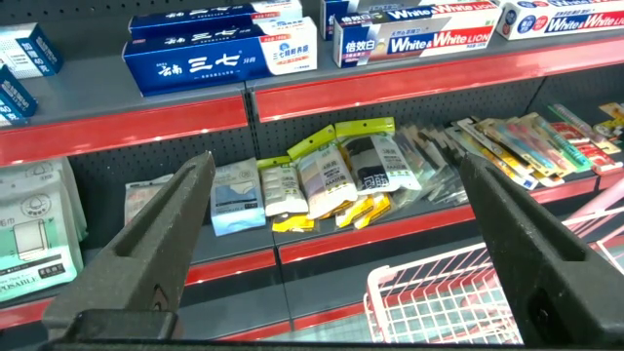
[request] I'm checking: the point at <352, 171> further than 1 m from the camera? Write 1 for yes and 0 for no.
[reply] 0
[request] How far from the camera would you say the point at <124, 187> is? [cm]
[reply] 82.7 cm
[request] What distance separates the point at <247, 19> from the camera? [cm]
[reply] 42.8 cm
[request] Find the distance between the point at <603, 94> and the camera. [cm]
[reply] 98.5 cm
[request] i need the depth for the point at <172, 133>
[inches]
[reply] 16.1 in
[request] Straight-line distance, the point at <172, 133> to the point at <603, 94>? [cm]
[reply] 125.5 cm
